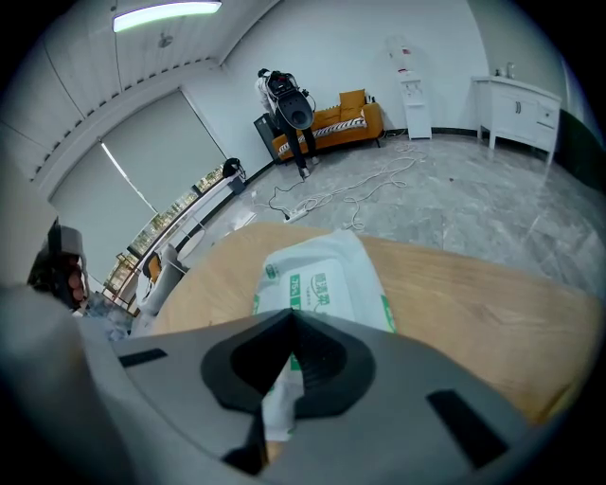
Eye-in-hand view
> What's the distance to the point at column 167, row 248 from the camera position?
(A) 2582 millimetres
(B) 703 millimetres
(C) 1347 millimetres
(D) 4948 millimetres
(C)
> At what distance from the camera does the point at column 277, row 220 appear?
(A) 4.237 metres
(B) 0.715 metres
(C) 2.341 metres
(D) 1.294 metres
(D)
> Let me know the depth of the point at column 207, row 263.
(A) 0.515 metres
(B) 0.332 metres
(B)
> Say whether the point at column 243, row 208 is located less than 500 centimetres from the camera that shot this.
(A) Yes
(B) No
(A)
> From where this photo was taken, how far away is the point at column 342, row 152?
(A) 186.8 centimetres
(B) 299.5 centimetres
(A)
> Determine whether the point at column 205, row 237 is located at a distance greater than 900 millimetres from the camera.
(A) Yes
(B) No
(A)
